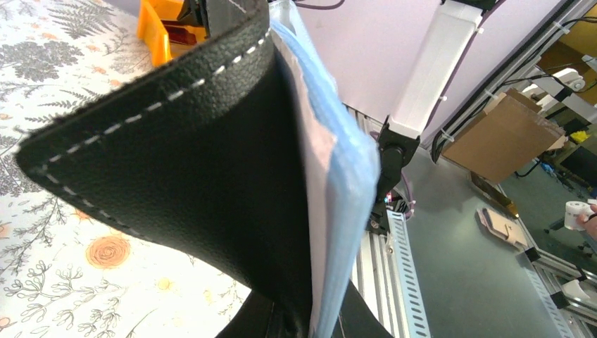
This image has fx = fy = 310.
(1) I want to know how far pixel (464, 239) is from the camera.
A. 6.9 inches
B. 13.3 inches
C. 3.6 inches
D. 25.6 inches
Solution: D.
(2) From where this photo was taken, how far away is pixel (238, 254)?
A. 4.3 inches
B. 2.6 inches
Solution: B.
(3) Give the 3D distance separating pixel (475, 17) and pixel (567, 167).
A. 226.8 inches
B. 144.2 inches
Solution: A.
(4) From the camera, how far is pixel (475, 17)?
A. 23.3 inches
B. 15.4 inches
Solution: B.
